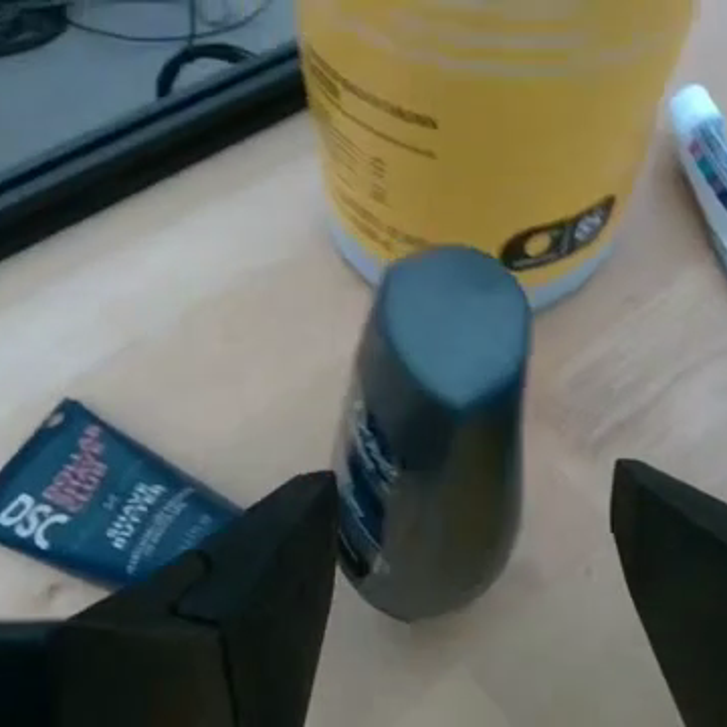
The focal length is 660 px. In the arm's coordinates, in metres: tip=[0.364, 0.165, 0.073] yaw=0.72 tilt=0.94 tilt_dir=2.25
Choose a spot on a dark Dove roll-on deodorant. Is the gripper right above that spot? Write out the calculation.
Dark Dove roll-on deodorant: pixel (431, 435)
Going straight down, the gripper lands at: (471, 484)
Offset right in the picture ≈ -0.008 m
Offset up in the picture ≈ 0.002 m
Picture right, in the arm's axes = (cos(yaw), sin(yaw)) = (cos(0.72), sin(0.72)) = (0.752, 0.659)
Picture up, in the arm's axes = (-sin(yaw), cos(yaw)) = (-0.659, 0.752)
Move = offset right × picture right + offset up × picture up = -0.008 × (0.752, 0.659) + 0.002 × (-0.659, 0.752) = (-0.007, -0.004) m
Target = tip + move = (0.364, 0.165) + (-0.007, -0.004) = (0.357, 0.161) m
Distance to move = √((-0.007)² + (-0.004)²) = 0.008 m
Lined up (within 0.02 m)? 0.008 < 0.02, so yes
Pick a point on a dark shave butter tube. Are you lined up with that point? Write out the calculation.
Dark shave butter tube: pixel (89, 503)
Going straight down, the gripper lands at: (471, 484)
Offset right in the picture ≈ -0.093 m
Offset up in the picture ≈ 0.022 m, after correcting for the viewing angle (in raw pixels, the point is below the landing spot)
Picture right, in the arm's axes = (cos(yaw), sin(yaw)) = (cos(0.72), sin(0.72)) = (0.752, 0.659)
Picture up, in the arm's axes = (-sin(yaw), cos(yaw)) = (-0.659, 0.752)
Move = offset right × picture right + offset up × picture up = -0.093 × (0.752, 0.659) + 0.022 × (-0.659, 0.752) = (-0.084, -0.045) m
Target = tip + move = (0.364, 0.165) + (-0.084, -0.045) = (0.280, 0.120) m
Distance to move = √((-0.084)² + (-0.045)²) = 0.095 m
Lined up (within 0.02 m)? 0.095 ≥ 0.02, so no
